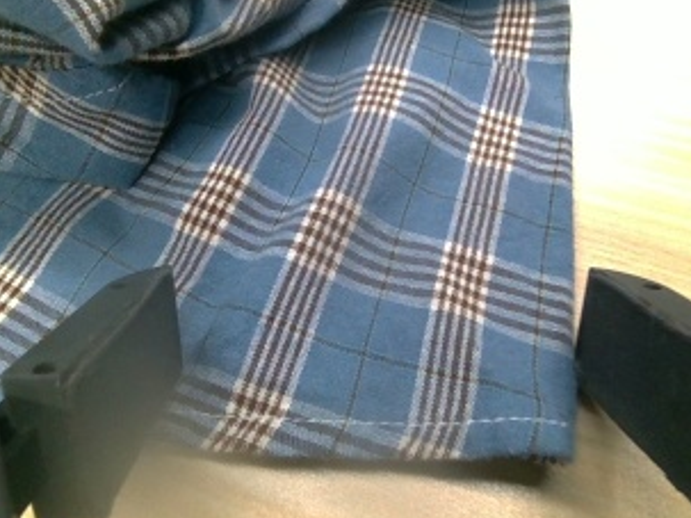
Pick the farther one: point x=71, y=67 or point x=493, y=439.
Point x=71, y=67.

Please report the distance between the lens and point x=475, y=505. A rough figure will do.
Around 10 cm.

Camera distance of point x=464, y=290? A rough figure will do.
Around 12 cm.

Compared with point x=270, y=55, is point x=500, y=354 farther from the camera? Return a boolean.
False

